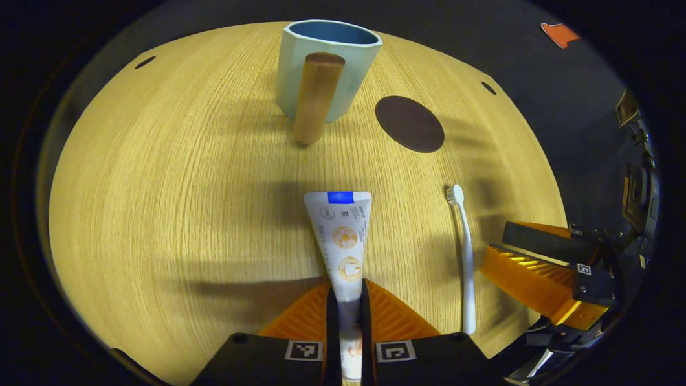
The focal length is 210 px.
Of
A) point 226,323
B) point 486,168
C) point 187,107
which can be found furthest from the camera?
point 486,168

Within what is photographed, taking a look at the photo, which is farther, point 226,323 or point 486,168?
point 486,168

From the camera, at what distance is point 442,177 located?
0.234 m

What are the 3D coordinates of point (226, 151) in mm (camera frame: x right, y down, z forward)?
(-117, -49, 181)

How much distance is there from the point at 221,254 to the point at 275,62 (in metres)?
0.296

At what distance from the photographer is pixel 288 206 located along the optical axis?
17.8 centimetres

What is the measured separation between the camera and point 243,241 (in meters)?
0.158

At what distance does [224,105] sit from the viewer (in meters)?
0.197

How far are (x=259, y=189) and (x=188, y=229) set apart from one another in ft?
0.272

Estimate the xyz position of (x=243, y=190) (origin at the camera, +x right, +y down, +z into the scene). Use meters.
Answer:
(-0.091, -0.003, 0.173)

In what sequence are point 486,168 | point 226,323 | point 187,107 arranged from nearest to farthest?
point 226,323
point 187,107
point 486,168

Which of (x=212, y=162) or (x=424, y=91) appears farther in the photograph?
(x=424, y=91)

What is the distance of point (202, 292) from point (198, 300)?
1.2 cm

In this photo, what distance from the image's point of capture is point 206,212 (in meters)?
0.158

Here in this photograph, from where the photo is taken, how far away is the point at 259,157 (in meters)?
0.187

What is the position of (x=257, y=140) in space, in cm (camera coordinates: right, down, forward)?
(-8.7, -6.1, 19.2)

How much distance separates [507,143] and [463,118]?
13.9 centimetres

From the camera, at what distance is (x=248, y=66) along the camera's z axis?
22.8 centimetres

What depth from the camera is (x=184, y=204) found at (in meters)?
0.154

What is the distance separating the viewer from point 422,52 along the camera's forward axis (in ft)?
1.217

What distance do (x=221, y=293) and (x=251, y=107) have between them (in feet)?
0.724

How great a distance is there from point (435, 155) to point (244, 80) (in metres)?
0.276
